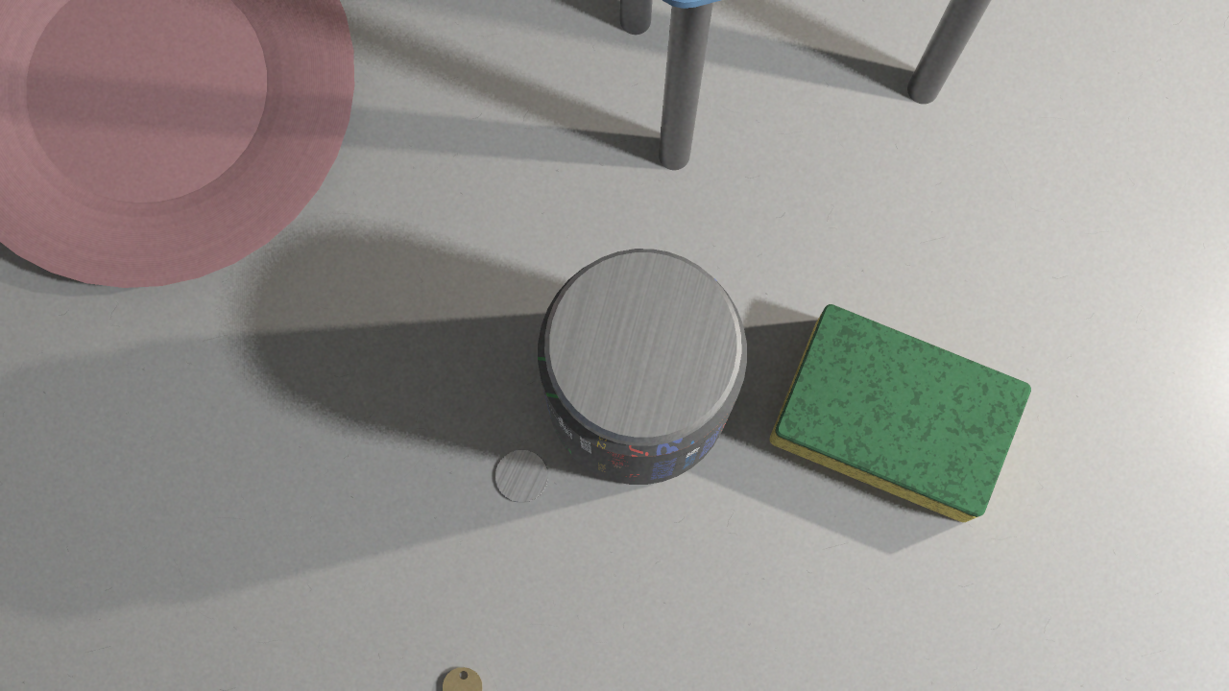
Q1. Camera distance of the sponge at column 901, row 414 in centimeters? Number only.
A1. 87.3

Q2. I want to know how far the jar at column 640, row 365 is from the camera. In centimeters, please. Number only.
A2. 76.9

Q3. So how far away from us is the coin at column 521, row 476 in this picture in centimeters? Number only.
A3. 90.6

